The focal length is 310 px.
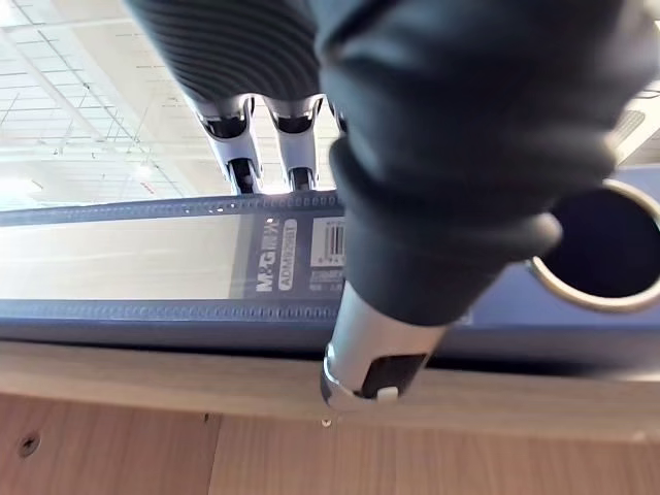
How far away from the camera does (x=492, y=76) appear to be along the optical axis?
0.130 ft

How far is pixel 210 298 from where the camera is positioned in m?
0.11

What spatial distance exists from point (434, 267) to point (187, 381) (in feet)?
0.29

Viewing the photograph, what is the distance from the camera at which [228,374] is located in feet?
0.33

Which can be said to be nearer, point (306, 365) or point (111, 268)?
point (306, 365)

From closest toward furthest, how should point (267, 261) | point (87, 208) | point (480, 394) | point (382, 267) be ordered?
point (382, 267) < point (480, 394) < point (267, 261) < point (87, 208)

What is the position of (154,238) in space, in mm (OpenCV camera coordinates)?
(-75, -7, 127)

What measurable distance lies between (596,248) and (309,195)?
0.348 ft

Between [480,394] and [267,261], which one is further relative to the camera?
[267,261]

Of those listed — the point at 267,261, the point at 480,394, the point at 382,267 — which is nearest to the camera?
the point at 382,267

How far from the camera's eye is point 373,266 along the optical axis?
0.07 metres

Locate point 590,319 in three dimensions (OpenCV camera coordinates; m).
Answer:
(0.064, 0.016, 0.080)

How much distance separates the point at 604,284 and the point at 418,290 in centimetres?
8.7

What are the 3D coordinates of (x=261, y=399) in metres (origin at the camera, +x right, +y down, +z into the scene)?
(-0.024, 0.045, 0.098)

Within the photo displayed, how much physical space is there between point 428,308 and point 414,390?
40mm

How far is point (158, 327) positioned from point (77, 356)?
0.096 ft

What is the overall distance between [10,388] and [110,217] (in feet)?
0.23

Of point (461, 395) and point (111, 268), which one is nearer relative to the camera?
point (461, 395)

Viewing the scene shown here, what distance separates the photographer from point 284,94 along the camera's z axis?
8.2 centimetres

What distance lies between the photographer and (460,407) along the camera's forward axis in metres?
0.10

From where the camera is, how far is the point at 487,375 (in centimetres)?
9.6

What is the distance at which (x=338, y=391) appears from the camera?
100 millimetres

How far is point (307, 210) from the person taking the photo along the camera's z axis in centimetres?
12.3
